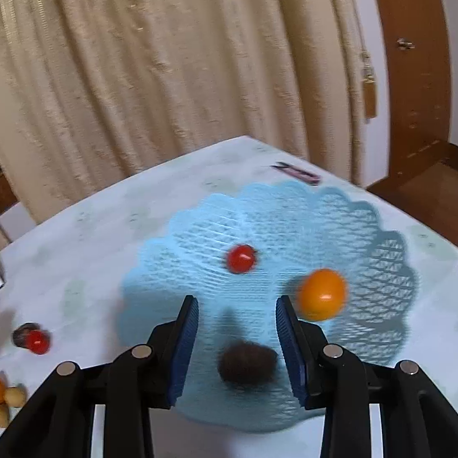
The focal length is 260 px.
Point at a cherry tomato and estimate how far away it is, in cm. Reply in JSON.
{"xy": [241, 257], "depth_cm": 23.1}
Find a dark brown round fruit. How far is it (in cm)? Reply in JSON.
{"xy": [248, 364], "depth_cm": 14.8}
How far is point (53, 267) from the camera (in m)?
0.341
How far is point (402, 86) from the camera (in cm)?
105.1
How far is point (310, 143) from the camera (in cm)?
87.0
